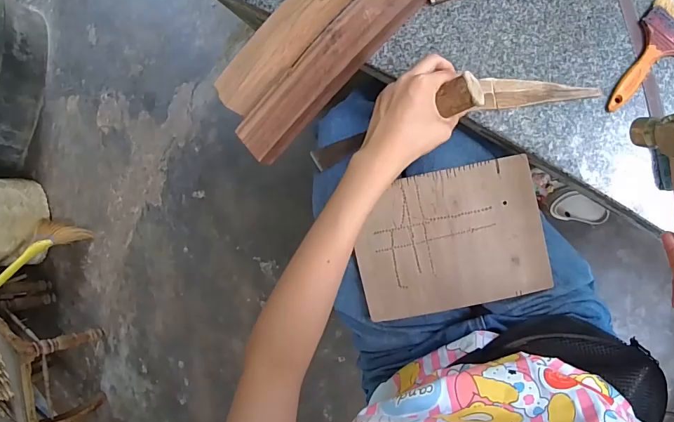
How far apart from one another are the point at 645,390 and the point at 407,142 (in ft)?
1.107

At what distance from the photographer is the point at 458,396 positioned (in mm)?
316

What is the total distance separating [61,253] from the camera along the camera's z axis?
148.2cm

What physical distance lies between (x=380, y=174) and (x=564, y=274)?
256 mm

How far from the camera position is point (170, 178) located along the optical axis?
4.286 ft

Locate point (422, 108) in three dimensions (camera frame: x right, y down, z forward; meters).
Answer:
(0.079, -0.095, 0.387)

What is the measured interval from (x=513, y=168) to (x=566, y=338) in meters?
0.198

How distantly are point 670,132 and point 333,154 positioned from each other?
0.371m

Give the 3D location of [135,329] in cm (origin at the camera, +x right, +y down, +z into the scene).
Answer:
(-73.1, 41.9, 136.6)

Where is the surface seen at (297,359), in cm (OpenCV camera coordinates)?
(-4.3, 14.0, 39.4)

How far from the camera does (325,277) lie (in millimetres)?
396

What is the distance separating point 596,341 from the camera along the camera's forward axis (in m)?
0.350

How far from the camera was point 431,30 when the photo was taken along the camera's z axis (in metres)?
0.469

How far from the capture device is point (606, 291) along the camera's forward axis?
36.93 inches

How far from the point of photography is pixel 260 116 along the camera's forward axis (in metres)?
0.497

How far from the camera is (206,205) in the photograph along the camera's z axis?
1256 millimetres
